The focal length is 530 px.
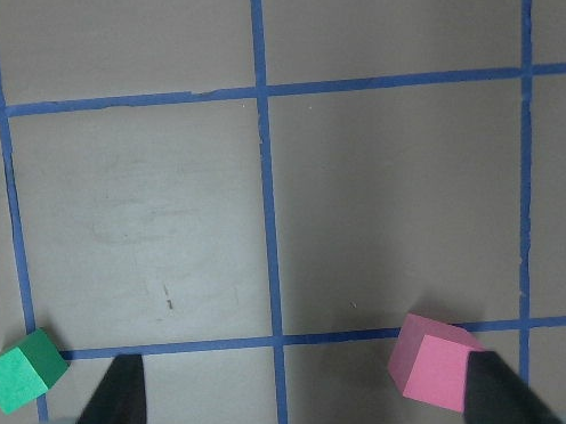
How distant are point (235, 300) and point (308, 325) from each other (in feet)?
0.245

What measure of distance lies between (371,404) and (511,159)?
26.9 centimetres

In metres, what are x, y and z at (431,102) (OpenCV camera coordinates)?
(0.134, -0.099, 0.491)

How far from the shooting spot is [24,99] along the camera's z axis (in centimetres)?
48.0

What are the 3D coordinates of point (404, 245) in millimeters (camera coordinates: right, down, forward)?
(114, 32, 506)

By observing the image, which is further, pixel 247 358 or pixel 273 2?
pixel 247 358

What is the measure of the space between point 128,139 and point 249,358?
9.35 inches

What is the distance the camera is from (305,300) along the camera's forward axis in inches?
20.07

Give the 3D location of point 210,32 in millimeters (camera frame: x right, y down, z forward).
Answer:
(-64, -159, 478)

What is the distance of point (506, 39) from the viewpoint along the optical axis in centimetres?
48.6

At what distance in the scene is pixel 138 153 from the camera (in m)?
0.489

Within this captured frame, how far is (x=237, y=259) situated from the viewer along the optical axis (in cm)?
50.3

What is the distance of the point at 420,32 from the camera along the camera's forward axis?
48.4cm

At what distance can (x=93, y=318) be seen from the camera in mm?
507

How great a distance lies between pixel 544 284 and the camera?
0.514 metres

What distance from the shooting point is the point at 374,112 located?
490 mm

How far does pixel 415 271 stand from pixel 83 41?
0.370 metres

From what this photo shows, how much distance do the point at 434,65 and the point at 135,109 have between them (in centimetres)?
27.2

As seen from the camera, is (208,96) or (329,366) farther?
(329,366)

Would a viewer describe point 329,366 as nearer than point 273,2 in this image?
No

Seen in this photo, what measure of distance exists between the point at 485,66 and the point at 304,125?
17.0cm
